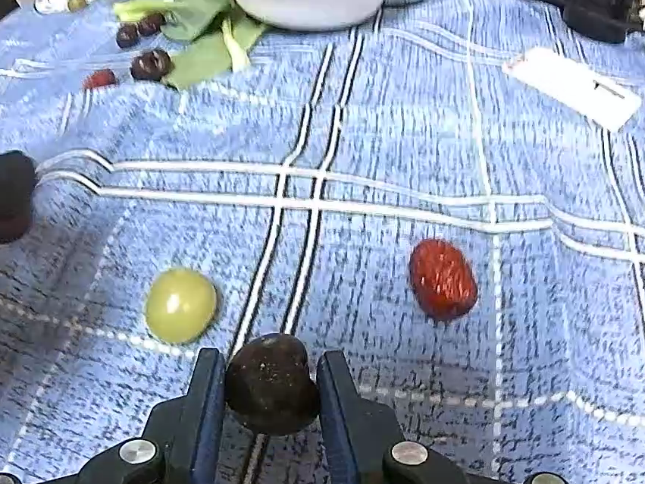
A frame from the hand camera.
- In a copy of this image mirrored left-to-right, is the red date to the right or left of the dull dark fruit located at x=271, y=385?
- Left.
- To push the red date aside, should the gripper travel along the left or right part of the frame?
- Right.
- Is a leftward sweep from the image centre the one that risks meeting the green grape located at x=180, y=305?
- Yes.
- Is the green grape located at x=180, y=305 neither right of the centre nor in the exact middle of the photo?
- Yes.
